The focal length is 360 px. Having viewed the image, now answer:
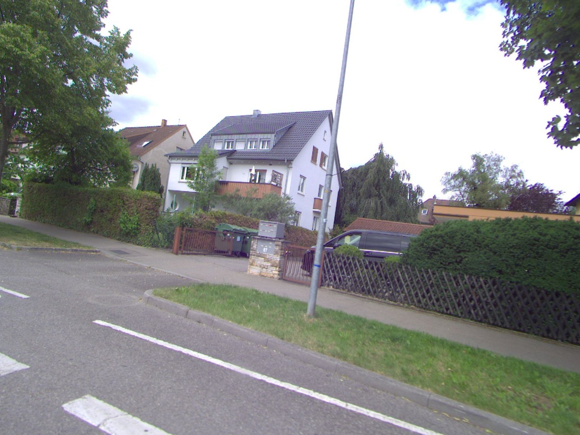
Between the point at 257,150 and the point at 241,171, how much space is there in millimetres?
2100

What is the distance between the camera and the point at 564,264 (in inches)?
271

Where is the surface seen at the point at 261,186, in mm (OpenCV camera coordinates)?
(-2096, -2202, 26355)

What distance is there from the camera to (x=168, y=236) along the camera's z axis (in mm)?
14765

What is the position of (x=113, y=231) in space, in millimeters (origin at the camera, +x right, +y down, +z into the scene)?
(-7393, 581, 14619)

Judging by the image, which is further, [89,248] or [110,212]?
[110,212]

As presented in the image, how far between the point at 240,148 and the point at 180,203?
7.19m

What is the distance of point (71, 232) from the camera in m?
15.8

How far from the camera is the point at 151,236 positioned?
13.6 meters

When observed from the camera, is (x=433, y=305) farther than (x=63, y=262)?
No

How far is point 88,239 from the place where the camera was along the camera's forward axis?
45.4 ft

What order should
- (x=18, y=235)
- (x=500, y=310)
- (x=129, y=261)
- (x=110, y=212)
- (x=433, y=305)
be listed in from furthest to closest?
(x=110, y=212), (x=18, y=235), (x=129, y=261), (x=433, y=305), (x=500, y=310)

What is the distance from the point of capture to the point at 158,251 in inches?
506

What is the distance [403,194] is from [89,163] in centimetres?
3081

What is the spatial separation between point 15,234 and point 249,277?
9047 mm

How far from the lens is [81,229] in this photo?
634 inches

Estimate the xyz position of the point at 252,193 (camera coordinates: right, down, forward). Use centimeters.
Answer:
(-282, -174, 2658)

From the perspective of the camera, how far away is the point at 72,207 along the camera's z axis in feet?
54.4

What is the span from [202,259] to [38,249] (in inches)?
195

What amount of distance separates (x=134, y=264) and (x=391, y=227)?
83.0 feet

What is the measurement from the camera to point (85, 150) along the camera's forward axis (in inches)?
694

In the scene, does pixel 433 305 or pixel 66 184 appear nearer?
pixel 433 305

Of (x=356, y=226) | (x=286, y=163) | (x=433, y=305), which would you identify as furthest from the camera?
(x=356, y=226)
